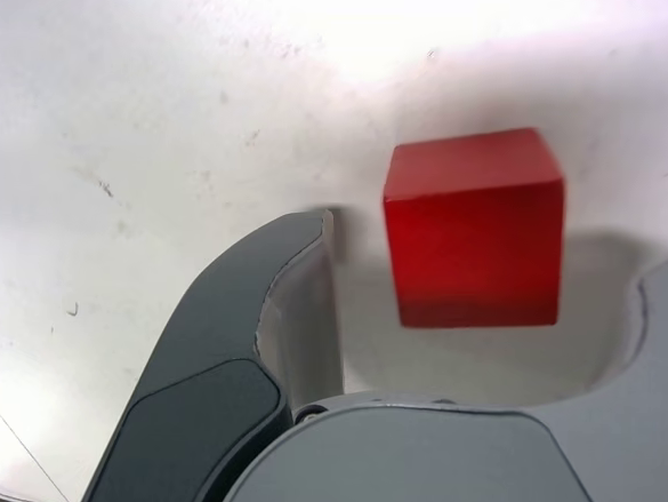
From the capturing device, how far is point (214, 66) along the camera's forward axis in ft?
0.449

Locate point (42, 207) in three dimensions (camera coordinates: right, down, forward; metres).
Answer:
(-0.120, -0.018, 0.180)

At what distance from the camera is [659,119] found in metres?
0.120

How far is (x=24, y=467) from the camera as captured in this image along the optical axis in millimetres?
309

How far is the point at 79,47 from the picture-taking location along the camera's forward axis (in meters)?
0.142

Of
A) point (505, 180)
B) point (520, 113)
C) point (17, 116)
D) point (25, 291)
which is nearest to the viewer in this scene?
point (505, 180)

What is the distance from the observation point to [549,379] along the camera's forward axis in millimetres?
173

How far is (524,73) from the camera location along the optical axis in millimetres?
121

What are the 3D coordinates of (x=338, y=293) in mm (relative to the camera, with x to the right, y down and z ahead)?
(2, 16, 173)

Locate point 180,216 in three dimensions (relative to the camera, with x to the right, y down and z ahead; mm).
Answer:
(-58, -13, 168)

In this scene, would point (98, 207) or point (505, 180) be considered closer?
point (505, 180)

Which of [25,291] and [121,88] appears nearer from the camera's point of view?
[121,88]

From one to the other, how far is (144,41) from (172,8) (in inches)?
0.58

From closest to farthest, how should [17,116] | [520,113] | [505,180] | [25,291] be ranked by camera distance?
[505,180]
[520,113]
[17,116]
[25,291]

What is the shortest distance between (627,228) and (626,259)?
11 mm

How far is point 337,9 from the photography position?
12.2cm

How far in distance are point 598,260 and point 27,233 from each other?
0.223 meters

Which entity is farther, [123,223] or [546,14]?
[123,223]

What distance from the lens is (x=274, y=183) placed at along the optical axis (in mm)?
154

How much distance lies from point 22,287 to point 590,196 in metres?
0.241

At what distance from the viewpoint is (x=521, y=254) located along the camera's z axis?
0.105 m

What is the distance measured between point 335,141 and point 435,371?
102 millimetres

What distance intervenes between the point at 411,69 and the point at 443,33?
1.2 centimetres
